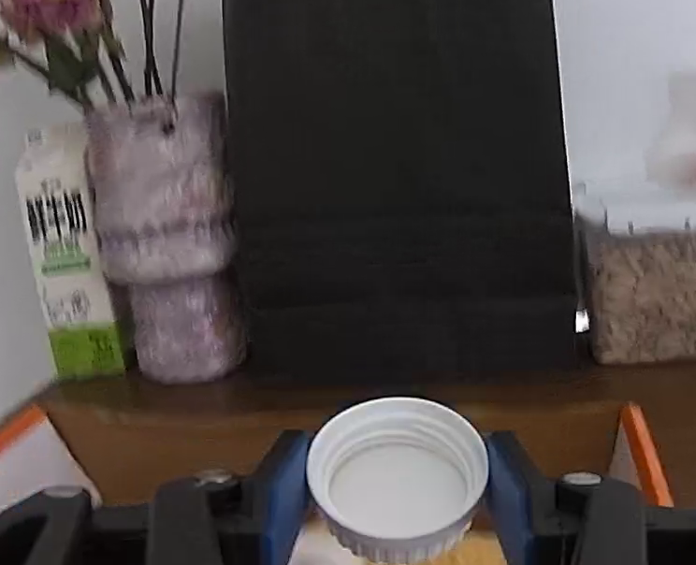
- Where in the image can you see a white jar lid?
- column 397, row 471
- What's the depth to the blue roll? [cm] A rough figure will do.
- This image doesn't seem to have a blue roll in it.
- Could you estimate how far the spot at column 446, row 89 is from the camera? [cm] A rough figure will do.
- Approximately 48 cm.
